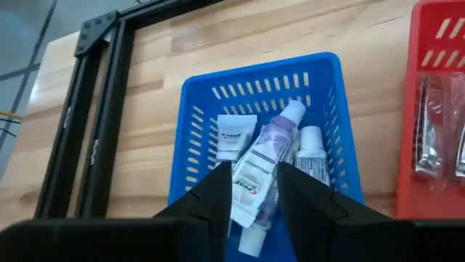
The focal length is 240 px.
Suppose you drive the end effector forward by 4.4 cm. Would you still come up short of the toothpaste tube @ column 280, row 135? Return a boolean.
true
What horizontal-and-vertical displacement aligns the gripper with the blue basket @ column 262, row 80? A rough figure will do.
right by 1 cm, up by 3 cm
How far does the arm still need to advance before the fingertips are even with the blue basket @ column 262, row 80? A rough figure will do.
8 cm
